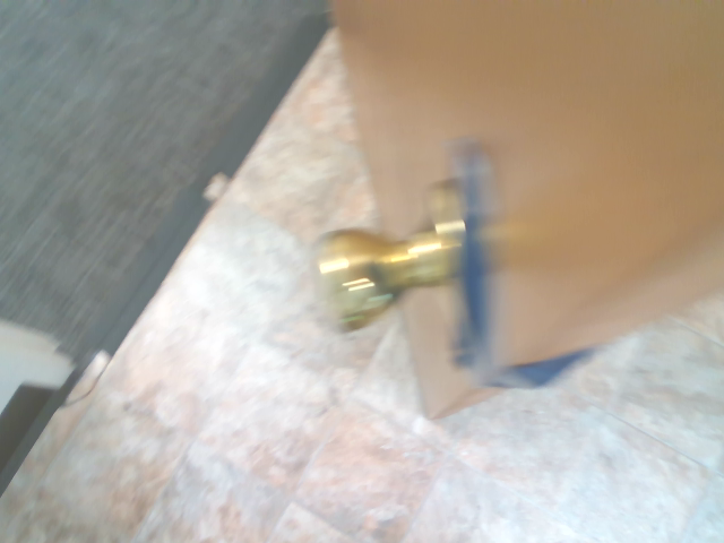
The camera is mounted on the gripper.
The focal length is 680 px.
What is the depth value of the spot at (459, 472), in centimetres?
Approximately 109.3 centimetres

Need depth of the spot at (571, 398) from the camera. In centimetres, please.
Approximately 111.0 centimetres

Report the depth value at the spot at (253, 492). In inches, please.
Approximately 43.4 inches

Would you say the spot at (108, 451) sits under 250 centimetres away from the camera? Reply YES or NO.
YES

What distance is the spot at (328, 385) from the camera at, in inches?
Approximately 44.6 inches

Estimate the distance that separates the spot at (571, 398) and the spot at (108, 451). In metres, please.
Approximately 0.756 metres

